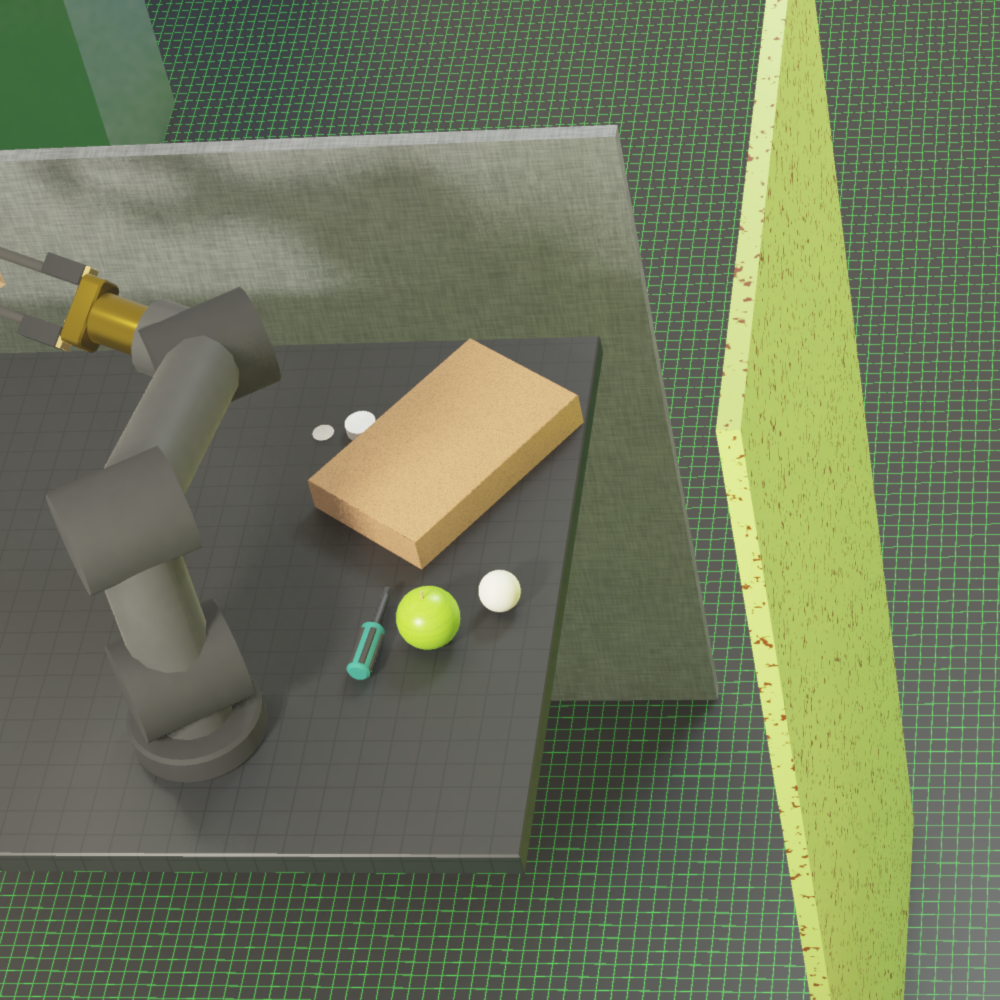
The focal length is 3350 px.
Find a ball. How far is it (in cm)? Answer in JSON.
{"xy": [499, 591], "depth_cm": 341.6}
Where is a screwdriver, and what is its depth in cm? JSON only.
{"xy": [369, 641], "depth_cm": 341.3}
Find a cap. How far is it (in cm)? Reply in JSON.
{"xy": [358, 423], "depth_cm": 365.2}
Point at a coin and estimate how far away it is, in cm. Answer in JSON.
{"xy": [323, 433], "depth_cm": 366.7}
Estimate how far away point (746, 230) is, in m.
2.904
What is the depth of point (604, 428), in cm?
412.1
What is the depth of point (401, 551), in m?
3.511
